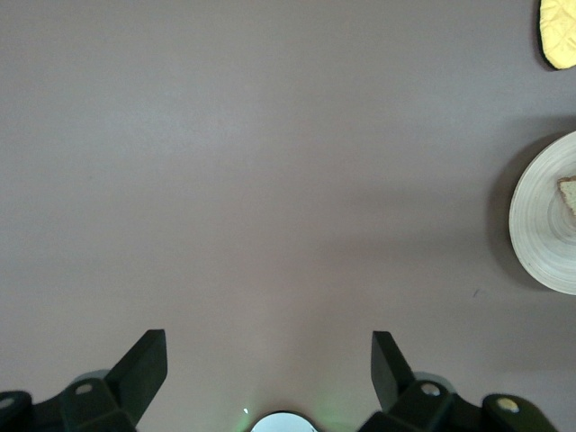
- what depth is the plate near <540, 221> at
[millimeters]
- 619 millimeters.
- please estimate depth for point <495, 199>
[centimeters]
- 63.3 centimeters.
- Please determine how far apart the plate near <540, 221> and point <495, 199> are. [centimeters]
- 8.5 centimeters.
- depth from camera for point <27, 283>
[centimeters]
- 66.8 centimeters.
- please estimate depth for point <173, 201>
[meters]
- 0.635 meters.
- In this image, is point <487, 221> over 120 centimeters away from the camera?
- No.
